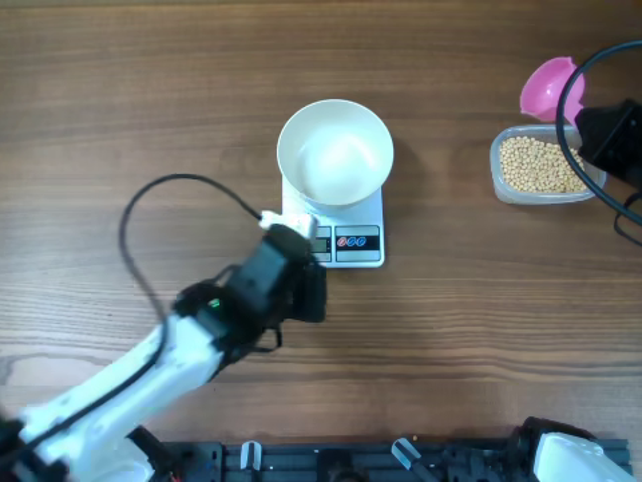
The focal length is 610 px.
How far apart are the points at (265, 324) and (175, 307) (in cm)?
12.0
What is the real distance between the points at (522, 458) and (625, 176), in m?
0.34
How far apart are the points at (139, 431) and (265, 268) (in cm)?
26.8
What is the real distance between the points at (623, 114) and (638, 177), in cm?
5.8
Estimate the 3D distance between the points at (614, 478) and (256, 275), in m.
0.38
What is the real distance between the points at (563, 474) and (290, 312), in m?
0.33
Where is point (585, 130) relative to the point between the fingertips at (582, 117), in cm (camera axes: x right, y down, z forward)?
-0.7, 1.8, -2.1
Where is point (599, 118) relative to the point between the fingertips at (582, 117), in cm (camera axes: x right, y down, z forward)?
0.5, 0.7, -2.8
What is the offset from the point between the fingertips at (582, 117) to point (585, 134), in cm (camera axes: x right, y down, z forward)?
-0.8, 2.3, -2.3
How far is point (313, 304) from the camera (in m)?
0.72
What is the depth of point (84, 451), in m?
0.45
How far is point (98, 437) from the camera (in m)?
0.46
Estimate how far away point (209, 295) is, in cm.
60.0
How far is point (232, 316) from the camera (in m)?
0.59
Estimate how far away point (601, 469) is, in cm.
56.8
